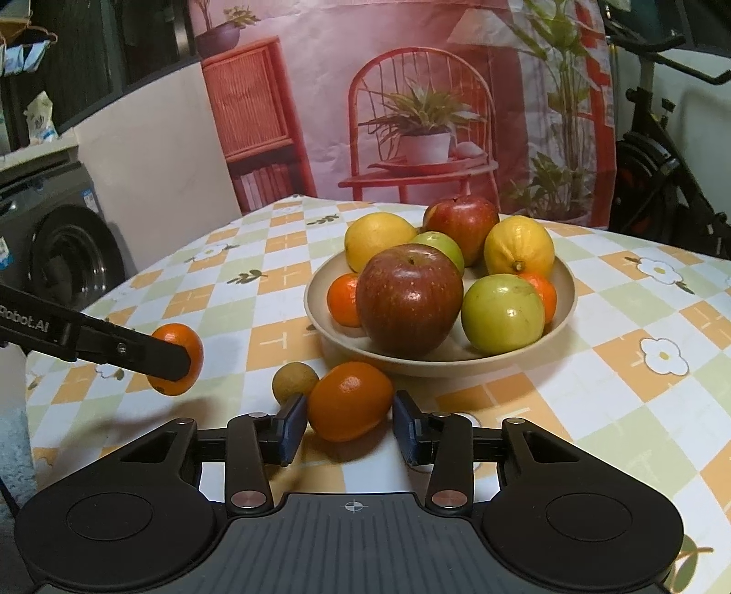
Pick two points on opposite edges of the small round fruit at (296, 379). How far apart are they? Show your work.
Physical size ≈ 2.5 cm
Edges: (272, 388), (315, 373)
Size in the image = √((315 − 272)² + (388 − 373)²) = 46 px
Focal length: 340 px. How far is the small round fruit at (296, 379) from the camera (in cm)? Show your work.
Depth = focal length × physical size ÷ size in the image = 340 × 2.5 ÷ 46 = 18.5 cm
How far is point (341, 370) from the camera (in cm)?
14.7
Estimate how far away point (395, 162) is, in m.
0.829
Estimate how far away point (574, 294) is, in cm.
18.2
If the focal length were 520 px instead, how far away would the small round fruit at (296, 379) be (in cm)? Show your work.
Depth = focal length × physical size ÷ size in the image = 520 × 2.5 ÷ 46 = 28.3 cm
